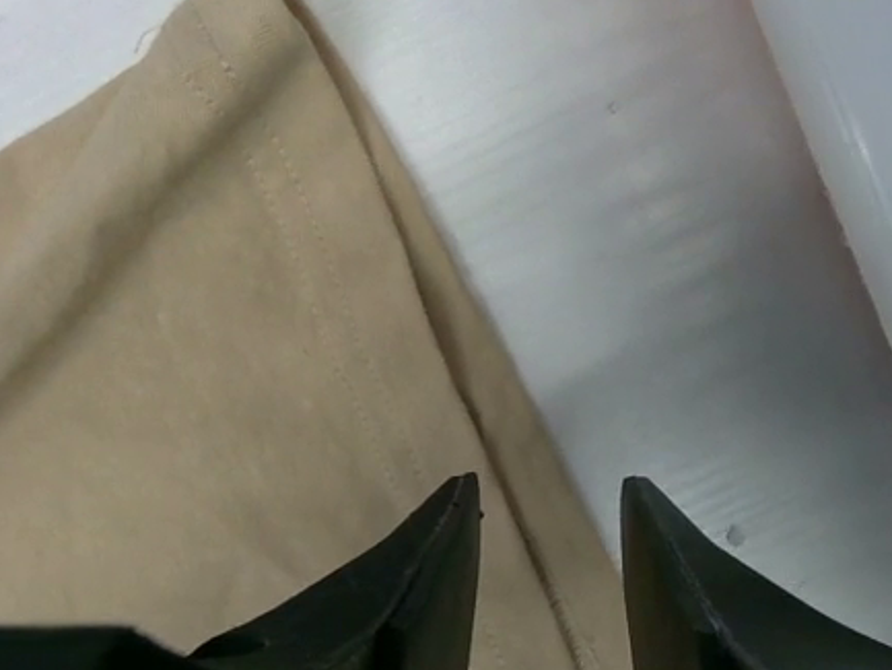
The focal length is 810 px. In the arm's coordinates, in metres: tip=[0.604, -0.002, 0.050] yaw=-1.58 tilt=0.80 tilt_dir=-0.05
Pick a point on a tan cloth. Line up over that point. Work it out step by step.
Tan cloth: pixel (190, 353)
Going straight down, the gripper lands at: (544, 469)
Offset right in the image ≈ -0.074 m
Offset up in the image ≈ 0.026 m
Image right, in the arm's axes = (cos(yaw), sin(yaw)) = (cos(-1.58), sin(-1.58)) = (-0.009, -1.000)
Image up, in the arm's axes = (-sin(yaw), cos(yaw)) = (1.000, -0.009)
Move = offset right × image right + offset up × image up = -0.074 × (-0.009, -1.000) + 0.026 × (1.000, -0.009) = (0.027, 0.074) m
New position = tip + move = (0.604, -0.002) + (0.027, 0.074) = (0.631, 0.072) m
Distance to move = √(0.027² + 0.074²) = 0.079 m
Lined up already (within 0.02 m)? 0.079 ≥ 0.02, so no
